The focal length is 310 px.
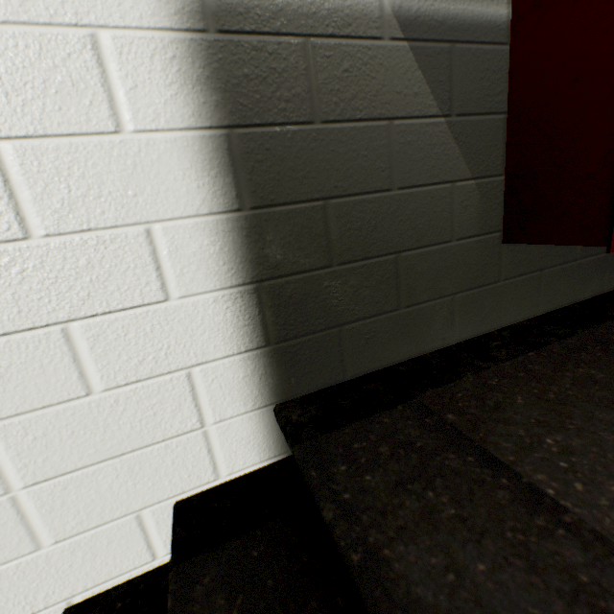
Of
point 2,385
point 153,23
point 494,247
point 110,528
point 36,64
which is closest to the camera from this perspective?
point 36,64

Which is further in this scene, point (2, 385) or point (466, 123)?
point (466, 123)

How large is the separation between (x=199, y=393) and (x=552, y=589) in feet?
2.26

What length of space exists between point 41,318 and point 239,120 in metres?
0.56

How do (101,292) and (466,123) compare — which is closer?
(101,292)

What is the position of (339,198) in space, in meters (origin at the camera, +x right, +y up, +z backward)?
(0.08, 0.27, -0.77)

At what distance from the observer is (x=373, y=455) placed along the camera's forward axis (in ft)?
2.02

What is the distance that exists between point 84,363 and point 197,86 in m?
0.61

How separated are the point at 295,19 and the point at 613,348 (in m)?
1.16

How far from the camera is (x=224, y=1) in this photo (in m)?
0.60

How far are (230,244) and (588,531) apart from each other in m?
0.78

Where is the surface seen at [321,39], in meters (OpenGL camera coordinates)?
(0.03, 0.58, -0.67)

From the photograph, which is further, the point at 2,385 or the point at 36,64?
the point at 2,385

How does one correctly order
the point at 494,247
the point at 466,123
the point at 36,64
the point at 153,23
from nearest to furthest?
1. the point at 36,64
2. the point at 153,23
3. the point at 466,123
4. the point at 494,247

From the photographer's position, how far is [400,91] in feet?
2.50

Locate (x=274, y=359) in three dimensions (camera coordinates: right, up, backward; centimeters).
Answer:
(-8, -14, -80)

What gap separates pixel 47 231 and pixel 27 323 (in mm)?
184

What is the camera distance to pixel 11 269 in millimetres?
570

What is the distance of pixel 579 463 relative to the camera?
0.53 metres

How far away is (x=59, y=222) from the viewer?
0.58 metres

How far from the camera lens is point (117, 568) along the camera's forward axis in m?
0.77

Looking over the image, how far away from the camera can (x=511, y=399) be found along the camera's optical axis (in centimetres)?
72

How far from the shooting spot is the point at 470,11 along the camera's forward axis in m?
0.78
